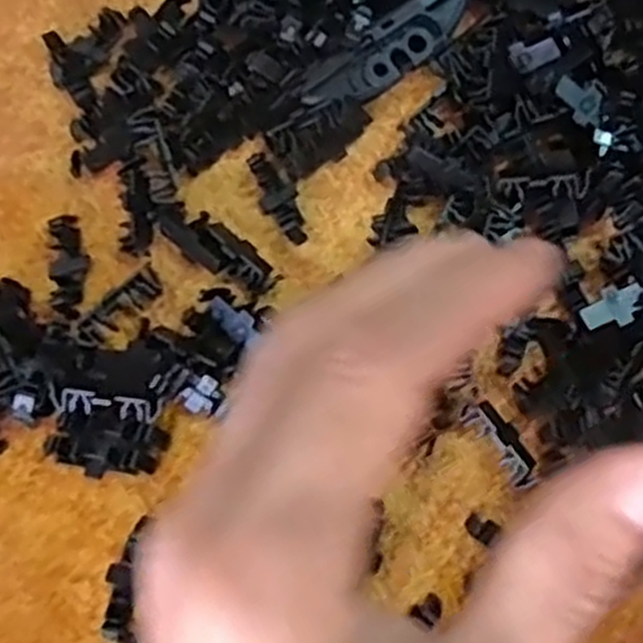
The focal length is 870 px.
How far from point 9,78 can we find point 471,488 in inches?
8.86

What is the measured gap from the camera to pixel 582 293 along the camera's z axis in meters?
0.290

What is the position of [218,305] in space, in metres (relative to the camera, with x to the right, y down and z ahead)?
(-0.033, -0.006, 0.306)

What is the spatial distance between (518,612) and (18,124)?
0.886 feet

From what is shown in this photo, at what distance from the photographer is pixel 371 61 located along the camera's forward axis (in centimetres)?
30.2

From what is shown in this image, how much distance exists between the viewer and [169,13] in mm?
326

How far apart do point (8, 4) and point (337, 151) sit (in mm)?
143

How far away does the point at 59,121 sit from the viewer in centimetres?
33.4

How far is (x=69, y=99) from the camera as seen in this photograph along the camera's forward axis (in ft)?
1.096

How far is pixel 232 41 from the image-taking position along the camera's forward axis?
0.324 m

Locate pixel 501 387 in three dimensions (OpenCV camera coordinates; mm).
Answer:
(61, 22, 291)

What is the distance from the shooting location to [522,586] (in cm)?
13.6

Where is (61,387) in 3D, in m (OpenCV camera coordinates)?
(-0.080, 0.019, 0.298)

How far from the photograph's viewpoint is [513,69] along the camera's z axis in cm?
29.8

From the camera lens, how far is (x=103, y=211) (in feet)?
1.066
